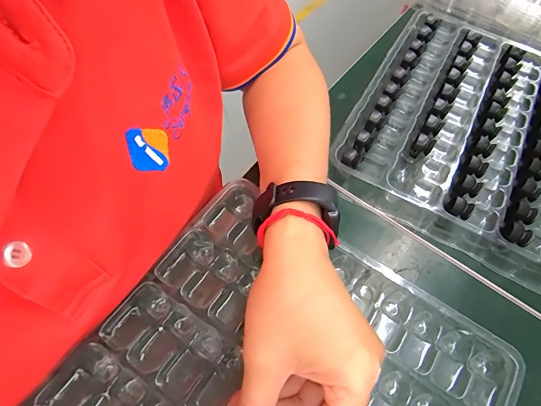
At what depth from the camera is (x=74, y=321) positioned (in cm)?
20.5

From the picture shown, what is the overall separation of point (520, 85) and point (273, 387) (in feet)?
1.246

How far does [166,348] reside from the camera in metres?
0.254

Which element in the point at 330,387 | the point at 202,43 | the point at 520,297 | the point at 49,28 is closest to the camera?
the point at 49,28

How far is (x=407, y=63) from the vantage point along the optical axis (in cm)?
35.7

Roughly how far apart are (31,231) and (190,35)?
139 millimetres

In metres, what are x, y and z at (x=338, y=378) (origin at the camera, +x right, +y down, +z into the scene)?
(0.034, 0.085, 0.167)

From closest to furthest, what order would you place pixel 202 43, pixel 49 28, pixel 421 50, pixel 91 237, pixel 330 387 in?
pixel 49 28
pixel 330 387
pixel 91 237
pixel 202 43
pixel 421 50

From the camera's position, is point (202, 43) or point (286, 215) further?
point (202, 43)

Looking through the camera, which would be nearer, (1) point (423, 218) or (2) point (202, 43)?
(2) point (202, 43)

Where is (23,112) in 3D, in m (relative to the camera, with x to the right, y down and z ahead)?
(-0.087, -0.032, 0.137)

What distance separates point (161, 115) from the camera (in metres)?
0.206

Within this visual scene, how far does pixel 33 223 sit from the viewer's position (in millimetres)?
173

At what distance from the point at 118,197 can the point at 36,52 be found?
82 mm

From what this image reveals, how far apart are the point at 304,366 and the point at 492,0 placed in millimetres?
440

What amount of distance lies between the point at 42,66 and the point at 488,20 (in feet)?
1.477

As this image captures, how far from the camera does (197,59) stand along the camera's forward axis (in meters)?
0.238

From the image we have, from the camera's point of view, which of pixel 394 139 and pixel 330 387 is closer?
pixel 330 387

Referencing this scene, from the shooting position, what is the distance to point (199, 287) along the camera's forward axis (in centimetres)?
26.4

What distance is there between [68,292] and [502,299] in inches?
11.87

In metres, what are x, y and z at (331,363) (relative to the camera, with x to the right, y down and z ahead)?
(0.030, 0.078, 0.168)

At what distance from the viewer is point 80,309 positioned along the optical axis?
0.674 feet

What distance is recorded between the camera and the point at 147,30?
0.188 m
